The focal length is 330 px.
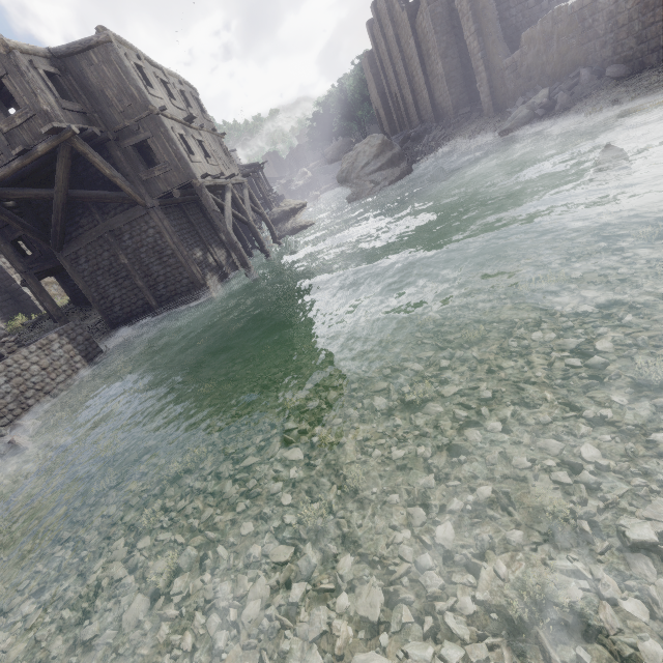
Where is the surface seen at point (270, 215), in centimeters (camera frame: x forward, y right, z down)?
(2742, -501, -955)

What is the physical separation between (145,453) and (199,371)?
267cm

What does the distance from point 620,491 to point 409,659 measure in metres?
1.96

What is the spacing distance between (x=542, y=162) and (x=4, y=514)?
16349mm

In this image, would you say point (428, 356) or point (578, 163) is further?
point (578, 163)

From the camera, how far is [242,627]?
2791 mm

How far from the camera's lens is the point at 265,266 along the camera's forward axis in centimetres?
1695

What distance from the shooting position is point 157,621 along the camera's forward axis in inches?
123

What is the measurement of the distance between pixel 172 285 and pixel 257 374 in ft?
36.4

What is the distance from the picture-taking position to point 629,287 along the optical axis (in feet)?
14.6

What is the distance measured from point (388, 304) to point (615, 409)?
4572 mm

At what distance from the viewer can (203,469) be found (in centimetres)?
478

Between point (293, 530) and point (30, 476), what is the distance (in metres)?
6.53

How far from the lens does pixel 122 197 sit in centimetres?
1366

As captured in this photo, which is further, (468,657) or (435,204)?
(435,204)

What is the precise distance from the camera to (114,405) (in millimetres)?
8250

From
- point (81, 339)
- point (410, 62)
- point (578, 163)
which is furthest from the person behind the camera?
point (410, 62)

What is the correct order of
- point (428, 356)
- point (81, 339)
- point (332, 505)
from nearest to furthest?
point (332, 505), point (428, 356), point (81, 339)

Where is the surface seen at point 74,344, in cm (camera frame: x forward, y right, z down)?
(1154, -896, 45)

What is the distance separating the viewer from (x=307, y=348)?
22.9ft

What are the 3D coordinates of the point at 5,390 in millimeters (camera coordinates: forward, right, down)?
(9125, -8968, 1611)

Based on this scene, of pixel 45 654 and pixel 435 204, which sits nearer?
pixel 45 654

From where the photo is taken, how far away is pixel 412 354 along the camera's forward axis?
5242 mm
